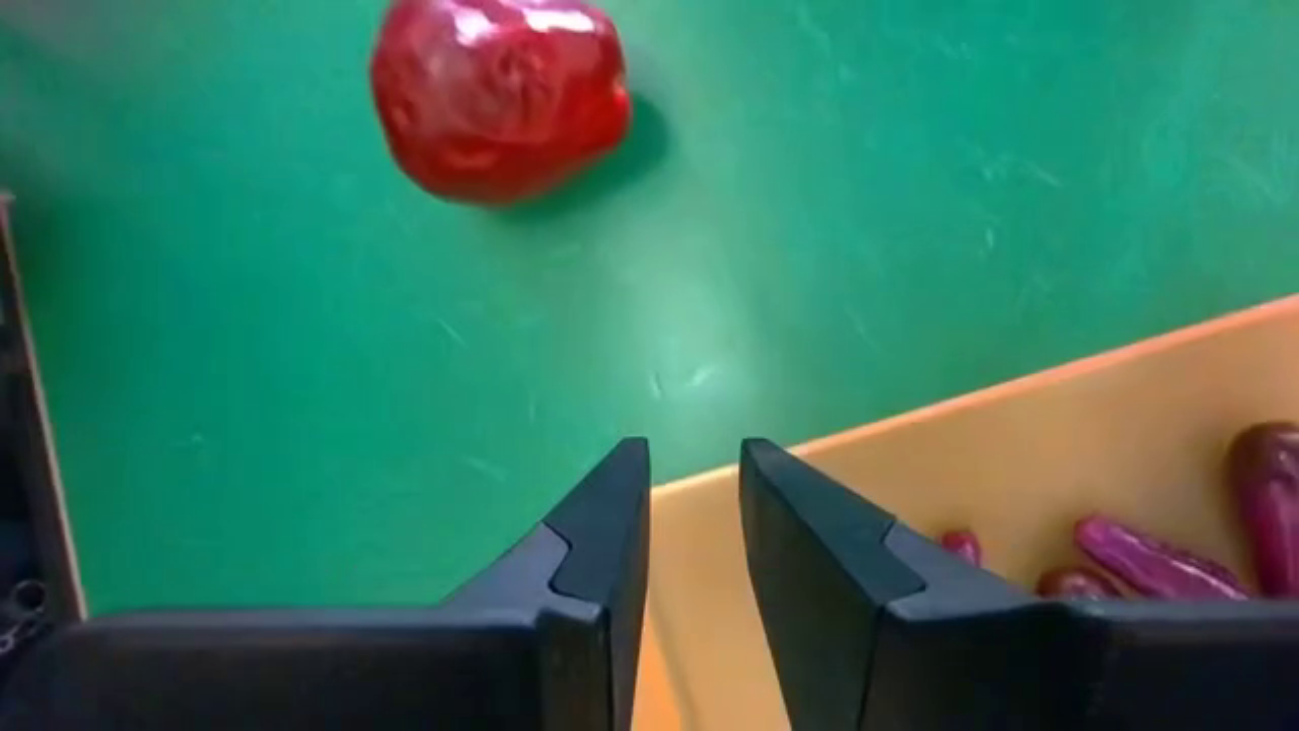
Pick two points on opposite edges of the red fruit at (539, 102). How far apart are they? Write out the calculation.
Real size ≈ 8.0 cm
Edges: (376, 102), (628, 102)
Apparent size = 628 - 376 = 252 px
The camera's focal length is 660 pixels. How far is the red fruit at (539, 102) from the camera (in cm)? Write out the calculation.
Depth = focal length * real size / apparent size = 660 * 8.0 / 252 = 21.0 cm
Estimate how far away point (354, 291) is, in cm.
28.6
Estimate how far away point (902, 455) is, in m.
0.221
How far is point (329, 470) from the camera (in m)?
0.286
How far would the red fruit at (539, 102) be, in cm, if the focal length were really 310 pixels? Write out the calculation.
Depth = focal length * real size / apparent size = 310 * 8.0 / 252 = 9.8 cm
